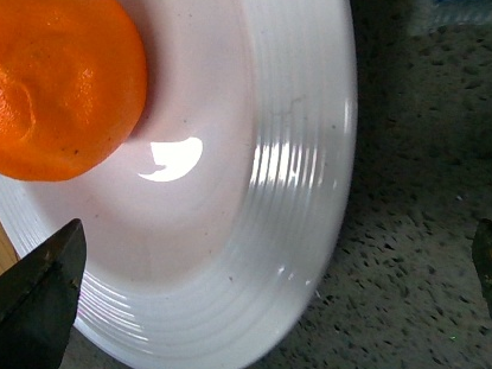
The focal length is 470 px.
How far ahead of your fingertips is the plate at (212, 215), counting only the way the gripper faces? 4.6 centimeters.
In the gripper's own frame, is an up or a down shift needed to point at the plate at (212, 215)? It's down in the gripper's frame.
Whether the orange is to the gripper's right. Nope.
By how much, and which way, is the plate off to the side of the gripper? Just about 1.4 centimeters left.
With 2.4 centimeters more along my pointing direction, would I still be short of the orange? Yep.
